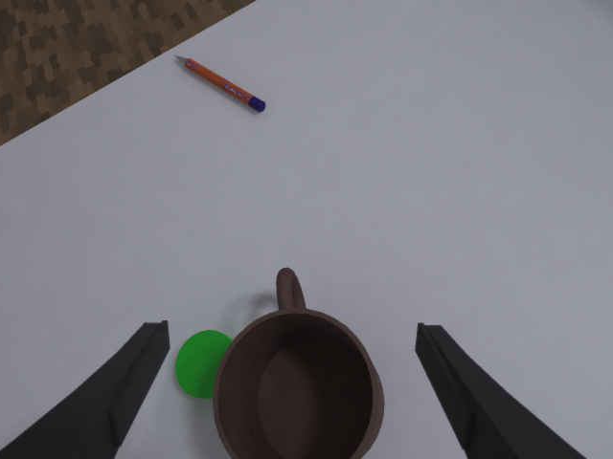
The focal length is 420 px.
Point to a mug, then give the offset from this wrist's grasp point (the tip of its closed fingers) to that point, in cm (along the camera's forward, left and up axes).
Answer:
[297,385], offset (16.3, 0.2, -7.7)

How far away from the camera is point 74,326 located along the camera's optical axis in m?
0.356

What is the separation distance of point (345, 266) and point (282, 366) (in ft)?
0.292

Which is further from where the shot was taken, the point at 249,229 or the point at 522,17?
the point at 522,17

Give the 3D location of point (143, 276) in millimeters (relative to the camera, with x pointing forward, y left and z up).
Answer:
(362, 143, -42)

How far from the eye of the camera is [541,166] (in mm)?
330

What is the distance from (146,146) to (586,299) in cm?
39.9

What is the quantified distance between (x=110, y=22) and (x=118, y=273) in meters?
2.187

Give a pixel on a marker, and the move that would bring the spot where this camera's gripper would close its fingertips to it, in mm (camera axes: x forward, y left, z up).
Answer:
(223, 84), offset (291, 80, 180)

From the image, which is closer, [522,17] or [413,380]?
[413,380]

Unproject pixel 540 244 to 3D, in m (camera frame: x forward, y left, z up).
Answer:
(0.306, -0.167, -0.011)

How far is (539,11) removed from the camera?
39.2 centimetres

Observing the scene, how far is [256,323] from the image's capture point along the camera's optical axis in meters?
0.245

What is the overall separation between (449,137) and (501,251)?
4.20 inches

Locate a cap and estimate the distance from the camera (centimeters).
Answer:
(200, 362), 30.5 centimeters

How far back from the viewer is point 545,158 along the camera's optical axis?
1.091 ft

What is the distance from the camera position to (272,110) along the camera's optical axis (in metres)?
0.410

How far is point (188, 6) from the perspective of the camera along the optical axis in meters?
2.006

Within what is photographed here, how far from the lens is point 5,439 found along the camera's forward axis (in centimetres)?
32.6
